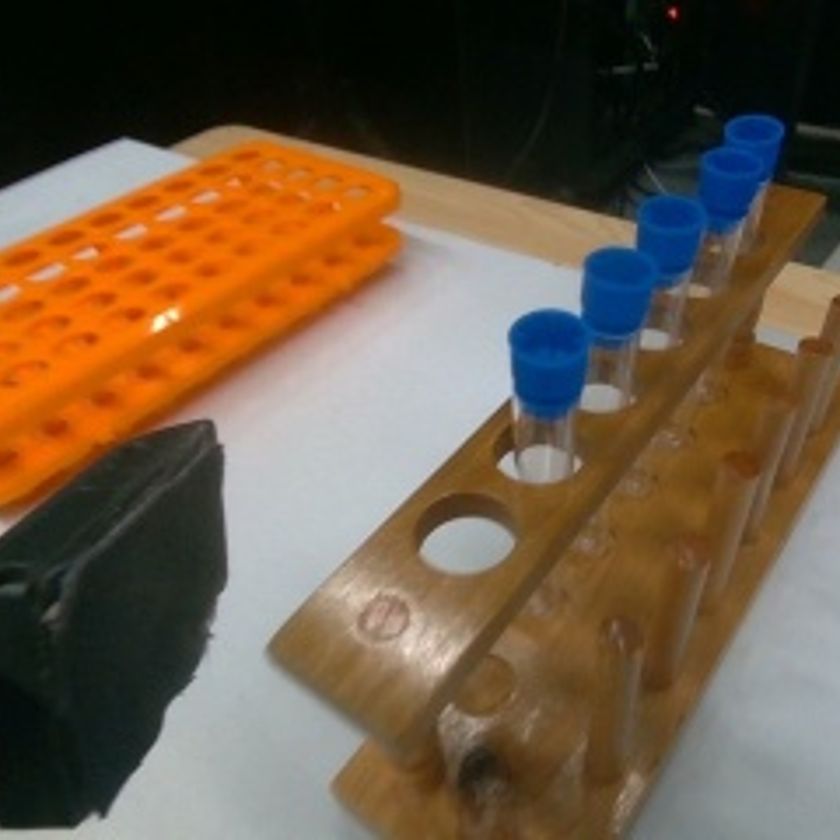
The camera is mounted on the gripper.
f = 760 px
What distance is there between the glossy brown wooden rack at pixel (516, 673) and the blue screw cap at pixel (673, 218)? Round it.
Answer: roughly 0.13 metres
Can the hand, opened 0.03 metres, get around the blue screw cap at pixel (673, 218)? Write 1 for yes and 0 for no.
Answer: 1
